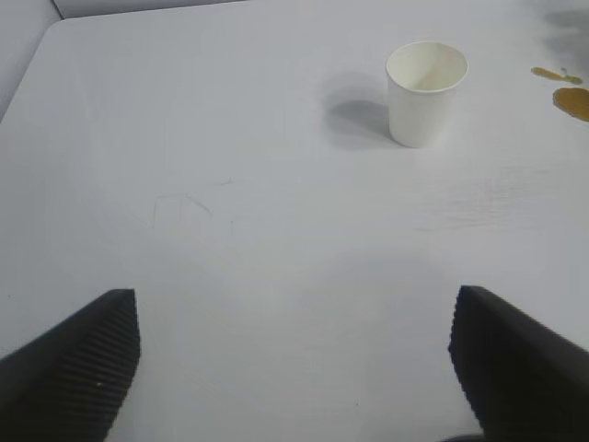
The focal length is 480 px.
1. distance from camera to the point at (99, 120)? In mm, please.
543 mm
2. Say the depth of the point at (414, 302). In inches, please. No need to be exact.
15 in
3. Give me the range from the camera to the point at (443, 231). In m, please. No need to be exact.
0.42 m
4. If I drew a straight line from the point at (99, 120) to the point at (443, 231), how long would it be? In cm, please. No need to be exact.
39 cm
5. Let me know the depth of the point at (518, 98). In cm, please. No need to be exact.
52 cm
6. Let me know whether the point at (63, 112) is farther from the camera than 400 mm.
yes
